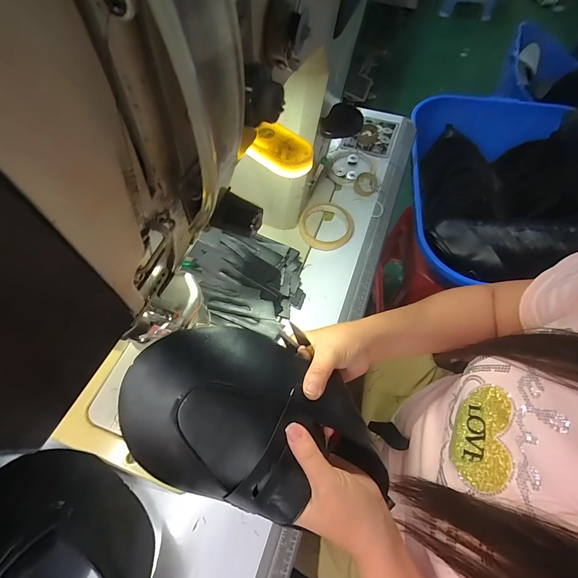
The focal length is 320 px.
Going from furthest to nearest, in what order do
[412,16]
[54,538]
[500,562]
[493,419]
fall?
[412,16], [54,538], [493,419], [500,562]

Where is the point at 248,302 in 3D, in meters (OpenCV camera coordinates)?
(-0.058, 0.020, 0.452)

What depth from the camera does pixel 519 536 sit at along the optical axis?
195 millimetres

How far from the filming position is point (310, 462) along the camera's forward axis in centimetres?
24.7

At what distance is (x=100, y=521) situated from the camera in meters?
0.321

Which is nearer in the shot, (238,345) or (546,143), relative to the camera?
(238,345)

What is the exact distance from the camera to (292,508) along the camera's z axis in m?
0.248

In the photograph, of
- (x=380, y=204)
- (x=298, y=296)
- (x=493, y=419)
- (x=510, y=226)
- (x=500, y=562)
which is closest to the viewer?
(x=500, y=562)

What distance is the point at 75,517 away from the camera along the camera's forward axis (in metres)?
0.313

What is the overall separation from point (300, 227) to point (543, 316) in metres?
0.344

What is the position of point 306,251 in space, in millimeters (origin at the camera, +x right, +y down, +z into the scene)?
(29, -61, 513)

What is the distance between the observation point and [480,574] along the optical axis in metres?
0.202

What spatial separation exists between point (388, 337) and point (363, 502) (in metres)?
0.156

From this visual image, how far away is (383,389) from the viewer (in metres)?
0.547

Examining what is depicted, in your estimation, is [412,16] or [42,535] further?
[412,16]

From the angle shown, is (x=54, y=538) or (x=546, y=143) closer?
(x=54, y=538)

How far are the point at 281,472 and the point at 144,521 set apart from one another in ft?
0.673

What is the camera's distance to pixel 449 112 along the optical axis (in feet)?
2.569

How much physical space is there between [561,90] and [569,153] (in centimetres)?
96.3

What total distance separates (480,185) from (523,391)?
591 millimetres

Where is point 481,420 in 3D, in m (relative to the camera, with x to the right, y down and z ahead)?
(0.158, 0.108, 0.259)

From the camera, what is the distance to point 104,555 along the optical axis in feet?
0.975

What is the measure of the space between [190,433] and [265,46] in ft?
0.877
